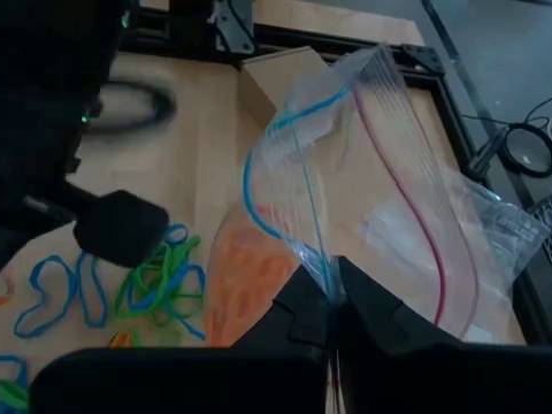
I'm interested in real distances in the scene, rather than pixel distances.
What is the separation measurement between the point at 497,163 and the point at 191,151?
160.2 cm

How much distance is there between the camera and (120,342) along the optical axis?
310 mm

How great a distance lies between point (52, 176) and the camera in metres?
0.21

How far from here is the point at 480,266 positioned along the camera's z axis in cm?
40.5

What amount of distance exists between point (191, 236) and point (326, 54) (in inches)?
13.76

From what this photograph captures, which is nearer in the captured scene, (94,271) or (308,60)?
(94,271)

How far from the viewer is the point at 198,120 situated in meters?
0.45

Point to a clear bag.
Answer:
(377, 219)

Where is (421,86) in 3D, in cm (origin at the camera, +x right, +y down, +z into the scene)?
(22.5, -18.5, 56.8)

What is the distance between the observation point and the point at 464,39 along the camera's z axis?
217.4 centimetres

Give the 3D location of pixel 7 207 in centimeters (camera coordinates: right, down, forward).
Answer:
(-13.3, 0.0, 18.8)

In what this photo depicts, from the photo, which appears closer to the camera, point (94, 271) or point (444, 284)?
point (94, 271)

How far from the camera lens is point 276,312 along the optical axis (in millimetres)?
70

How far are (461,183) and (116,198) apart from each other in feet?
1.33

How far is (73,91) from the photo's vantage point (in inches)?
7.89

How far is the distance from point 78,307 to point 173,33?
13.86 inches

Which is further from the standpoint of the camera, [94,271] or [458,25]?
[458,25]

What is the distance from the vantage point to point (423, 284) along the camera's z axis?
38.3 cm
